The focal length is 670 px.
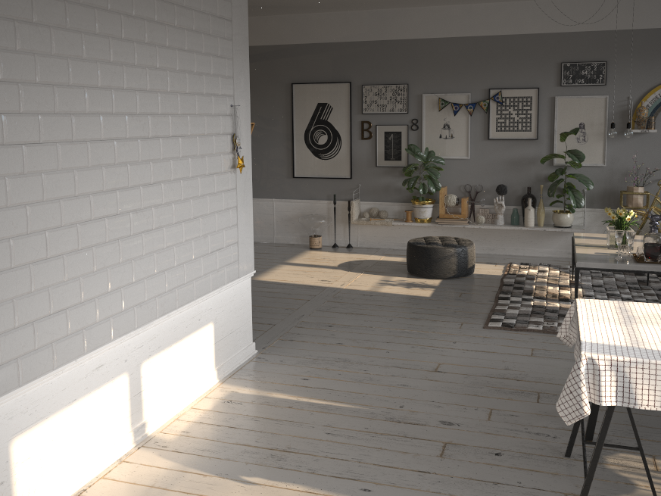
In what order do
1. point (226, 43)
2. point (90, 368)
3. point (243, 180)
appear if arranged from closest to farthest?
point (90, 368), point (226, 43), point (243, 180)

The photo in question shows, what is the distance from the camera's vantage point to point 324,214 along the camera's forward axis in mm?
8809

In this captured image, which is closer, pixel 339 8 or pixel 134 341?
pixel 134 341

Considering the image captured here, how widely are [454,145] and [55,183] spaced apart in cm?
595

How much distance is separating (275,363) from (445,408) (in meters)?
1.28

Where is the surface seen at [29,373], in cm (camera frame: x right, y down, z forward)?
(-121, 50, 279)

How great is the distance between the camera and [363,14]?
8.15 m

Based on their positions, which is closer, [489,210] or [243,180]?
[243,180]

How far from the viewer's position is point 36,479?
9.57ft

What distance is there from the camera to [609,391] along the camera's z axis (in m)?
2.45

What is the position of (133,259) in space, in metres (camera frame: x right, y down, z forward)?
(-0.99, 0.05, 3.41)

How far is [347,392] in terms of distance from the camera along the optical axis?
13.6 feet

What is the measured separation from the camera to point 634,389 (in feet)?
7.93

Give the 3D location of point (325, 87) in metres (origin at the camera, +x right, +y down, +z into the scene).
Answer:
(-0.06, -2.06, 8.46)

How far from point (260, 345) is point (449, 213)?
386 centimetres

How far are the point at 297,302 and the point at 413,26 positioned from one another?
3898mm

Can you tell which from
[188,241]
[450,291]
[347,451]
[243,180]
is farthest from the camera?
[450,291]

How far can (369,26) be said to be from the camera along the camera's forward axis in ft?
26.8

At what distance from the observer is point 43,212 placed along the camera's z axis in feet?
9.15

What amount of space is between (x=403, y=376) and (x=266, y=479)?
4.69 feet

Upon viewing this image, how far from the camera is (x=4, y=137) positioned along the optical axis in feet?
8.44

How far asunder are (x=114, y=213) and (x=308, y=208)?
5.70 metres

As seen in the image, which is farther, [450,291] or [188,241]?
[450,291]
